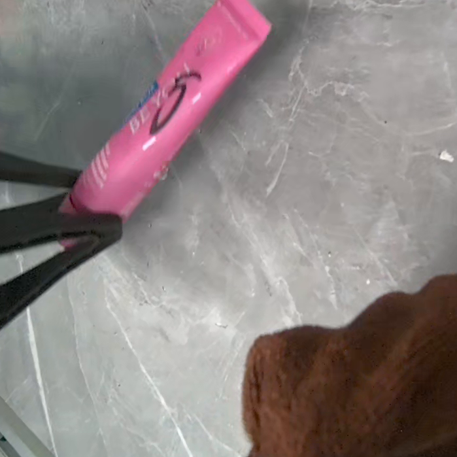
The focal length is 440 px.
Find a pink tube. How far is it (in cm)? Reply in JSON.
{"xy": [125, 170], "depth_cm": 21.9}
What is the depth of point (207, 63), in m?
0.201
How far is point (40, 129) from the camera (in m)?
0.377
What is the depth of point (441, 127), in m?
0.188
